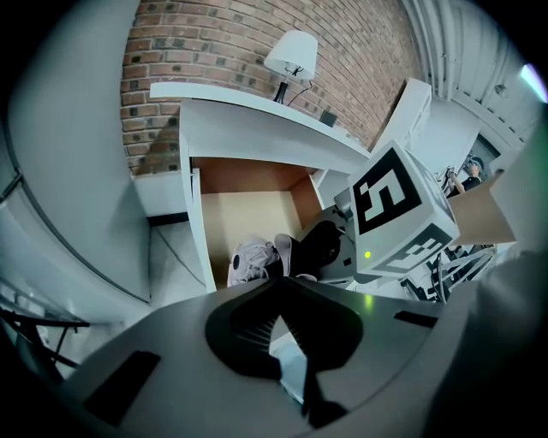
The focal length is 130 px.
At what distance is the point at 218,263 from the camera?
0.256 m

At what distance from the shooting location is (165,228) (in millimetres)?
659

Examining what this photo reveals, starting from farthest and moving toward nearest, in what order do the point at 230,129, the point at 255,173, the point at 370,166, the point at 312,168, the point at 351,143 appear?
the point at 312,168 > the point at 255,173 > the point at 351,143 > the point at 230,129 > the point at 370,166

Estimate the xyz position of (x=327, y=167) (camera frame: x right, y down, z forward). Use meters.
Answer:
(0.143, -0.125, 0.312)

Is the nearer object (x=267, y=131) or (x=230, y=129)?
(x=230, y=129)

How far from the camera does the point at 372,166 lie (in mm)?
83

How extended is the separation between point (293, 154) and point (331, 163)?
136mm

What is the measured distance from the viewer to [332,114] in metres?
0.587

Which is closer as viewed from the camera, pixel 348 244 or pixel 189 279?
pixel 348 244

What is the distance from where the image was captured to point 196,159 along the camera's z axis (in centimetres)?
17.9

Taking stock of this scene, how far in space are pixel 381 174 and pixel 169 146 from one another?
0.774m

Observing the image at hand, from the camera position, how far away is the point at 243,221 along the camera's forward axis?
0.314 meters

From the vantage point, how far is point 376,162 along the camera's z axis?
0.080 meters

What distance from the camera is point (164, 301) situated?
0.505 m

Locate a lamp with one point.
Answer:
(292, 55)

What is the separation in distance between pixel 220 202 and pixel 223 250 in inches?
4.50

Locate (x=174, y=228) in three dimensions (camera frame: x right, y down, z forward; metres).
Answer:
(-0.612, 0.086, 0.686)

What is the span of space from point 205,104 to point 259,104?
0.065m
